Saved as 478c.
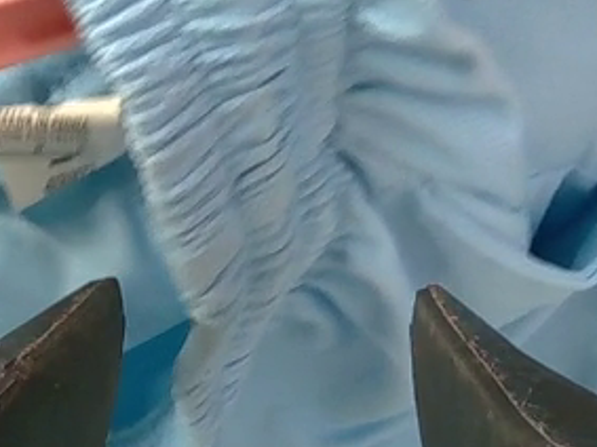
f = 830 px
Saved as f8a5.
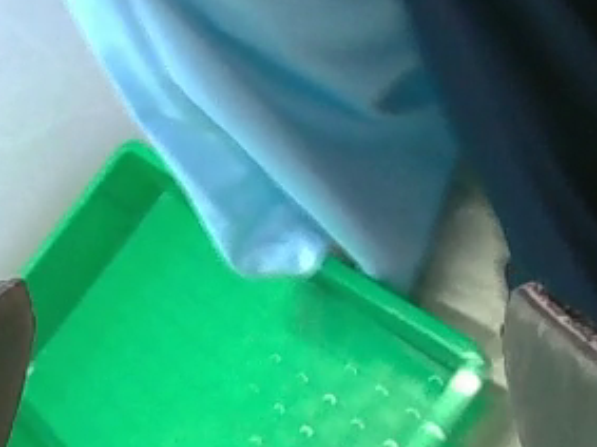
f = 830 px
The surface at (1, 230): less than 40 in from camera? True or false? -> true
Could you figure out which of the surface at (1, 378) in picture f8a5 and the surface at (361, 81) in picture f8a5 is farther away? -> the surface at (361, 81) in picture f8a5
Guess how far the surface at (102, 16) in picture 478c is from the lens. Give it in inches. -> 5 in
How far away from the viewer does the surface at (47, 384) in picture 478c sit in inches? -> 4 in
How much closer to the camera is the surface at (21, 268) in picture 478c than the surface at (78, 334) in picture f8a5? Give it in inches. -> 20 in
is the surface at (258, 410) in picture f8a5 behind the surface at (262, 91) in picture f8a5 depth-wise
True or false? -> true
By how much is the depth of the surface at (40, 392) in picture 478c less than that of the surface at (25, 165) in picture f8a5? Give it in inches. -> 23 in
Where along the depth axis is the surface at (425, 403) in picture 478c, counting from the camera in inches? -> 5 in
